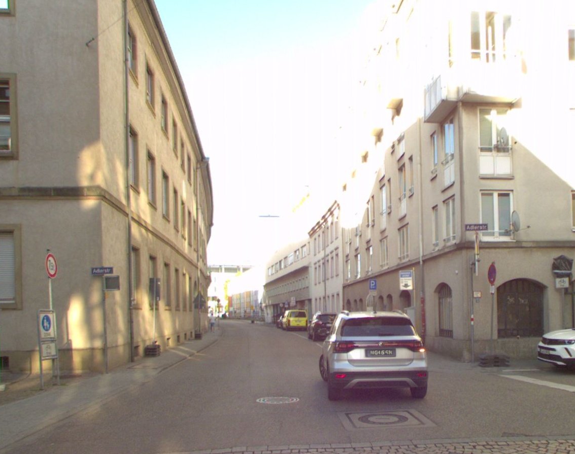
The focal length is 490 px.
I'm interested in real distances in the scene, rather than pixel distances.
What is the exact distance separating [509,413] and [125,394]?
7.47 m

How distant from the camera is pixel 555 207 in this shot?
1518cm

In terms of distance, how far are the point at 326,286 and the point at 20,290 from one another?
3141cm

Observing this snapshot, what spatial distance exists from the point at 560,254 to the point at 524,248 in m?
1.24

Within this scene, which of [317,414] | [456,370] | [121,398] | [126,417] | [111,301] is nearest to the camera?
[317,414]

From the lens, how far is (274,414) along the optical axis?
7.13m

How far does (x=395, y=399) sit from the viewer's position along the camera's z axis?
25.5ft

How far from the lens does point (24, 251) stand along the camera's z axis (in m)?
14.7

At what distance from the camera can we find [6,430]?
7204 mm

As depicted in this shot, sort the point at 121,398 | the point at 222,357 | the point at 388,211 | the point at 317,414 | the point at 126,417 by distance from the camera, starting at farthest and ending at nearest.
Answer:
the point at 388,211, the point at 222,357, the point at 121,398, the point at 126,417, the point at 317,414

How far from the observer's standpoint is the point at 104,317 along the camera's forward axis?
1435cm

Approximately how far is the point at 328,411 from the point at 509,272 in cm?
993

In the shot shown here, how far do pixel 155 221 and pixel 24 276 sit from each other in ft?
25.2

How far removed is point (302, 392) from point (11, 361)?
955 cm

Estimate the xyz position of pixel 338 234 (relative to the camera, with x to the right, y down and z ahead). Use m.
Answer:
(4.06, 0.62, 38.62)

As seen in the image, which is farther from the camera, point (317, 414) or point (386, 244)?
point (386, 244)

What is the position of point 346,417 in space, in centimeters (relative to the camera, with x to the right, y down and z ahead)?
(93, 298, 740)

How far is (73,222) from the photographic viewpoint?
14.8 meters

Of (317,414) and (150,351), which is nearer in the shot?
(317,414)

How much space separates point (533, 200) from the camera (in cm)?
1523

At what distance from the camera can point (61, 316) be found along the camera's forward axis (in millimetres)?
14317

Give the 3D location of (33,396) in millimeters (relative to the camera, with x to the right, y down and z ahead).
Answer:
(-5259, 3503, 10272)

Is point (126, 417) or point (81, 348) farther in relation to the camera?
point (81, 348)
